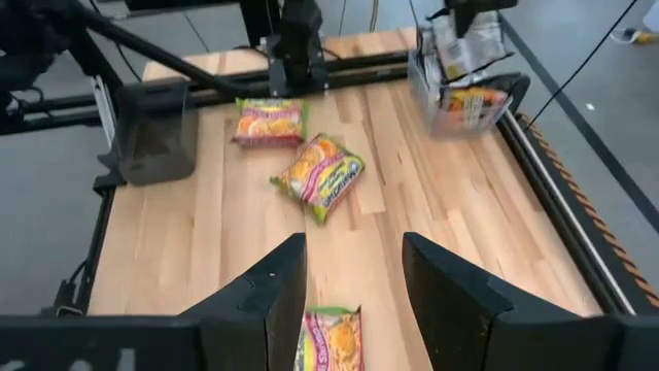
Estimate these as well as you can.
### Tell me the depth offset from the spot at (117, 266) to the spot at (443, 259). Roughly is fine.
Approximately -440 millimetres.

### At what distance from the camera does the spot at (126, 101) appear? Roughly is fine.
Approximately 648 millimetres.

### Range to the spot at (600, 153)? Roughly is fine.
Approximately 1676 millimetres.

